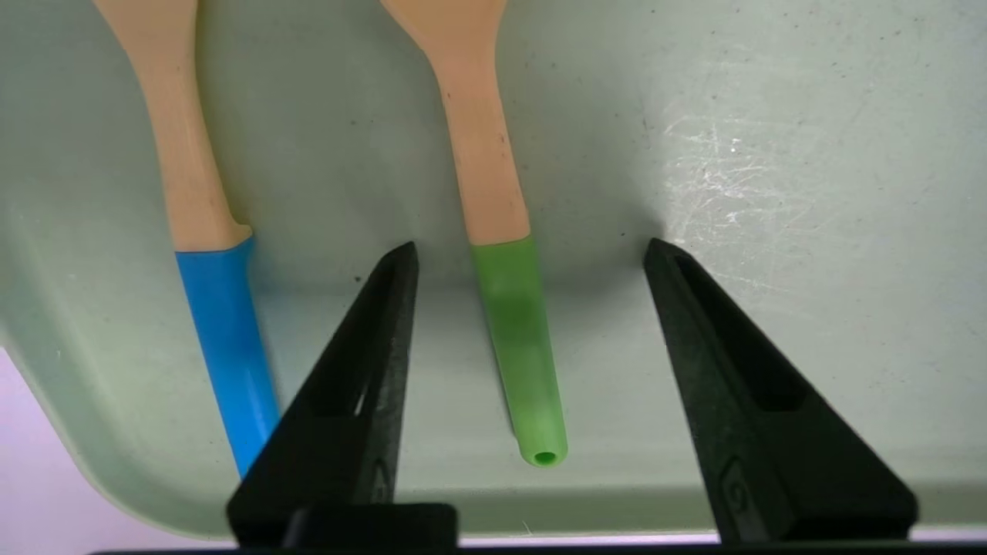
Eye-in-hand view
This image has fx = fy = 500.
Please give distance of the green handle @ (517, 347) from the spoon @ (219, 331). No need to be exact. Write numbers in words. seven centimetres
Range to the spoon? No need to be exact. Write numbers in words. eleven centimetres
